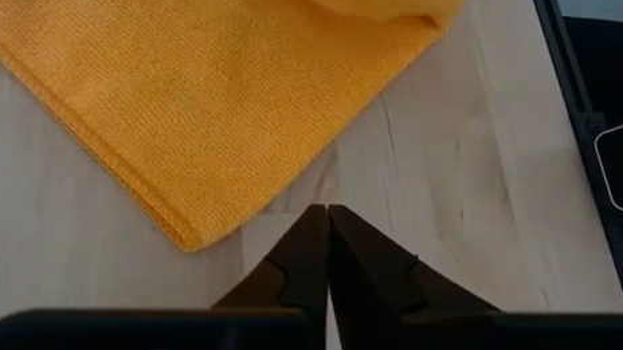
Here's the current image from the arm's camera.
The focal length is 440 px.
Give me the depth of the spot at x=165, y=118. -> Approximately 17.2 cm.
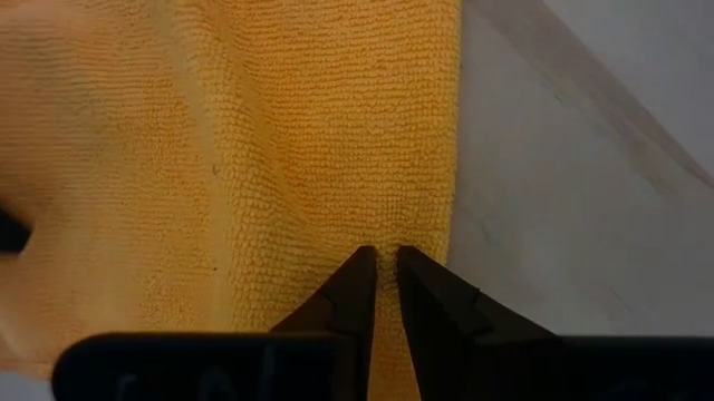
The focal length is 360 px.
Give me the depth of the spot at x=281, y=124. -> Approximately 10.8 cm.
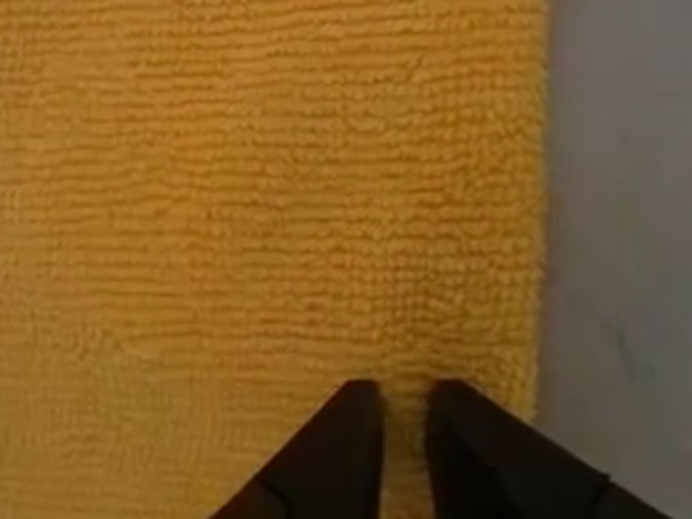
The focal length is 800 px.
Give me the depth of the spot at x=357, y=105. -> Approximately 10.3 cm.
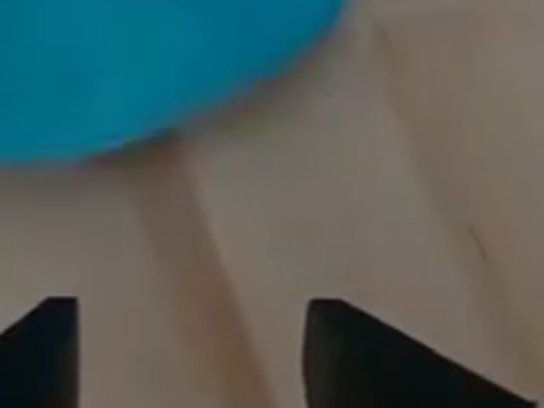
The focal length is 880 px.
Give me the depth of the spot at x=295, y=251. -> Approximately 19.0 cm.
